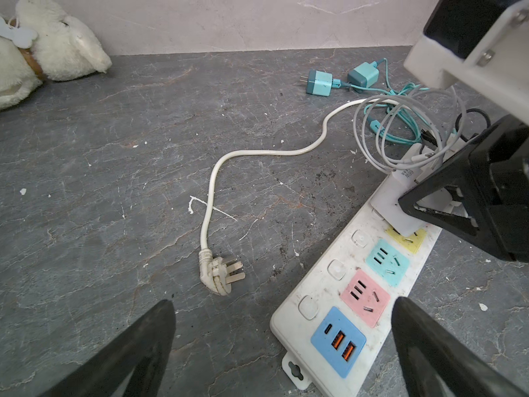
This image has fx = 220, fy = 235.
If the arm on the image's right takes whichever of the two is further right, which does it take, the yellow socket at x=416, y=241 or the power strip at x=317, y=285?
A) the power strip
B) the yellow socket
B
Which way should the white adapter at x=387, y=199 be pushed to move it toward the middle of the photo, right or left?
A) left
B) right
A
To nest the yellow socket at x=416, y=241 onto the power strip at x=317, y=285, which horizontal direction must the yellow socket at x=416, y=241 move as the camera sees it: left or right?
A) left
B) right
A
